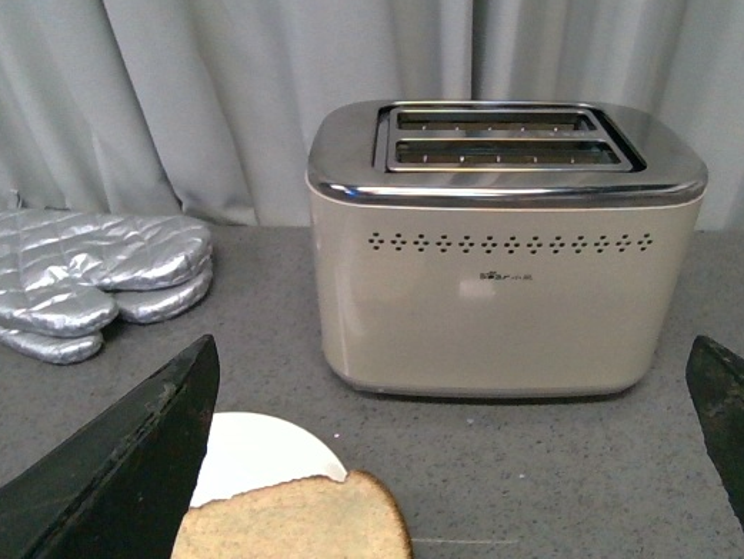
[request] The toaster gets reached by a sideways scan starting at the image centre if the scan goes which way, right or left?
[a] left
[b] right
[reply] b
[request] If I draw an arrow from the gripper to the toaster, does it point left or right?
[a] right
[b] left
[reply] a
